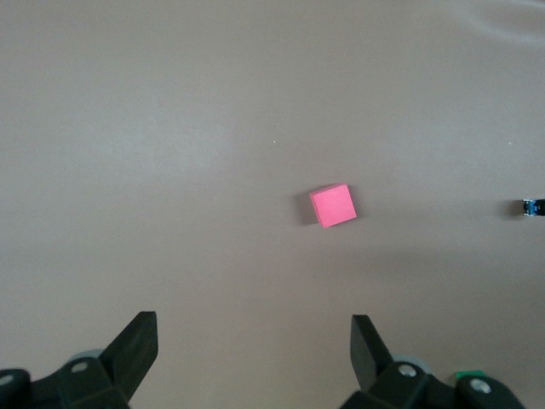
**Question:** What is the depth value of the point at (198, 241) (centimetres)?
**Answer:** 62.2 centimetres

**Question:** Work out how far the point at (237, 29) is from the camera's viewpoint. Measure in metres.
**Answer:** 0.583 metres

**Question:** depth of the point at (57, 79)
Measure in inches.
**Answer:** 23.3 inches

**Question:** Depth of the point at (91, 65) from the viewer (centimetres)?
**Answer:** 58.9 centimetres

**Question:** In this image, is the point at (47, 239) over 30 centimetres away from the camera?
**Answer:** Yes

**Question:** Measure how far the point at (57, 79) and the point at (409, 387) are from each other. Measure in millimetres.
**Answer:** 717 millimetres

